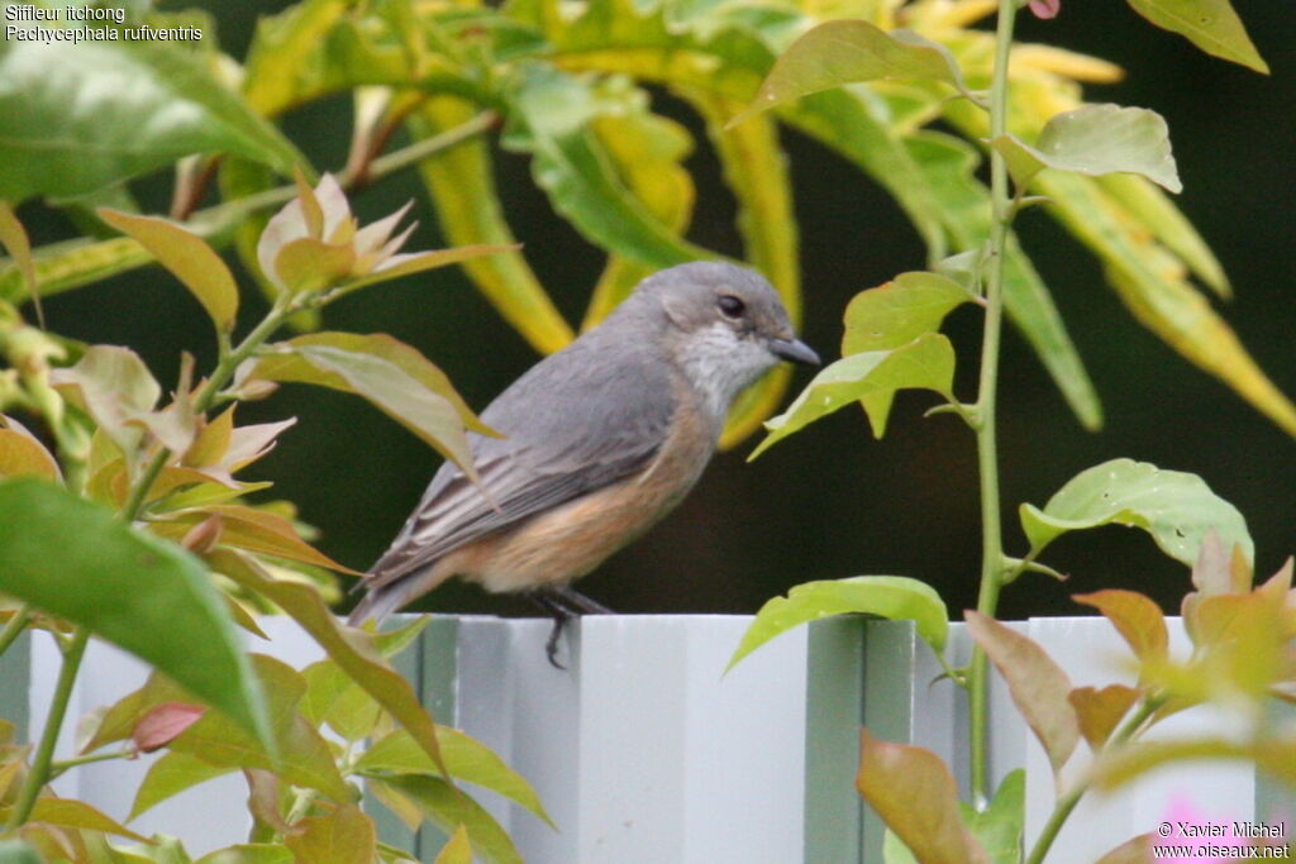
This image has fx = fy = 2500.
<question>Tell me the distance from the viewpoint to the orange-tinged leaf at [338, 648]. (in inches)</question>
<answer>23.5 inches</answer>
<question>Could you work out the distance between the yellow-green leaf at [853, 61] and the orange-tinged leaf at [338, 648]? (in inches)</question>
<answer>8.4 inches</answer>
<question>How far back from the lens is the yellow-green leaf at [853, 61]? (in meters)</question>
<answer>0.675 meters</answer>
